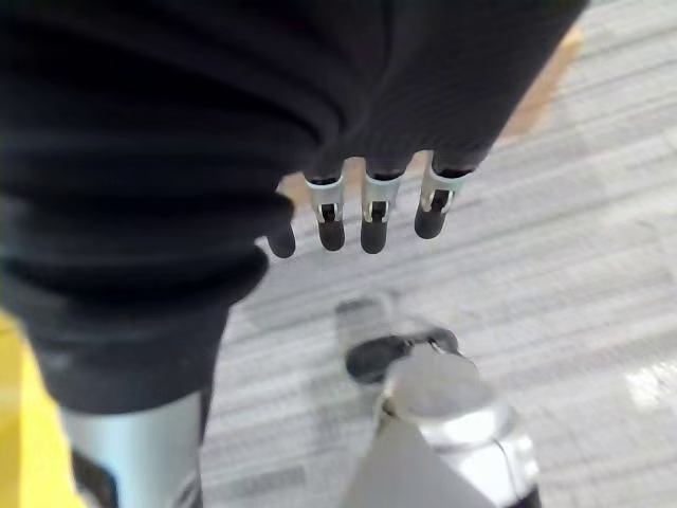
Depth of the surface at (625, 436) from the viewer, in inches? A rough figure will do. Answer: 21 in.
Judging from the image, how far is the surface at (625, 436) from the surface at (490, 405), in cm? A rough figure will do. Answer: Best guess: 49 cm.
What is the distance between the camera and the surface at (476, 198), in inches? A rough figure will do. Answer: About 24 in.
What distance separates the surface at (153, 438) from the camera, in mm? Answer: That's 62 mm.
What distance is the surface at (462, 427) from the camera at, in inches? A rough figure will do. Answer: 9 in from the camera.
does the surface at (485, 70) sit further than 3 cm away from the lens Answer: Yes.
